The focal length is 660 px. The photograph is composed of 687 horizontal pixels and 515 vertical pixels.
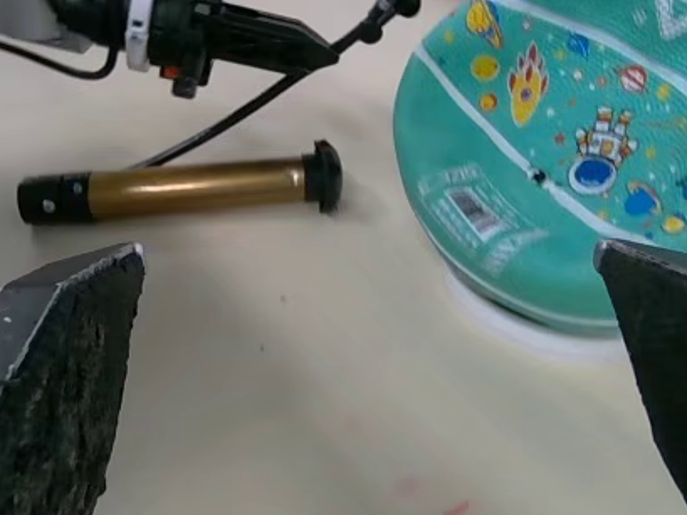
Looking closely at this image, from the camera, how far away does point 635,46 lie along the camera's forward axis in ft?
0.875

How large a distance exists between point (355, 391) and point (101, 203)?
0.193m

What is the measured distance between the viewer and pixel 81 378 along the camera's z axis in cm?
7.5

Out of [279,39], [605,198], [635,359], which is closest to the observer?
[635,359]

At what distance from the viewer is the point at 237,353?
11.69 inches

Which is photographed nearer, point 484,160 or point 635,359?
point 635,359

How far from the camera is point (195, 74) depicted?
1.191 ft

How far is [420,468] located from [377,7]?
0.829 ft

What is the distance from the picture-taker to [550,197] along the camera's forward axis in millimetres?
270

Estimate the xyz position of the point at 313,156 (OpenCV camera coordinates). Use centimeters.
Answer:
(-1.8, -6.0, 39.0)

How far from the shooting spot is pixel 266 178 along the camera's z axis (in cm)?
38.9

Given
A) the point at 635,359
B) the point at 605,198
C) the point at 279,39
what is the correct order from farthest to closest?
the point at 279,39
the point at 605,198
the point at 635,359

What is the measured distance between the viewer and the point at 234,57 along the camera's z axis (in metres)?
0.367

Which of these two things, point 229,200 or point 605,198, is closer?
point 605,198

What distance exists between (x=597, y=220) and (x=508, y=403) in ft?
0.270

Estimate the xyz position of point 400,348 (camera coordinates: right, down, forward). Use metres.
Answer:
(0.026, 0.041, 0.302)

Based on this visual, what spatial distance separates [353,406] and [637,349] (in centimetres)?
18.8

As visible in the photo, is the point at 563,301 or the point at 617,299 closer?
the point at 617,299

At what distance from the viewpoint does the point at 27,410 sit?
6.3 centimetres

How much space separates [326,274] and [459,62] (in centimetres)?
12.3

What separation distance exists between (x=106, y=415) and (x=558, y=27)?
26.5 centimetres

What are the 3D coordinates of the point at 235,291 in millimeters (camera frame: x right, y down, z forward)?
(-54, 17, 331)

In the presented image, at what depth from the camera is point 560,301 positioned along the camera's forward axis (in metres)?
0.271
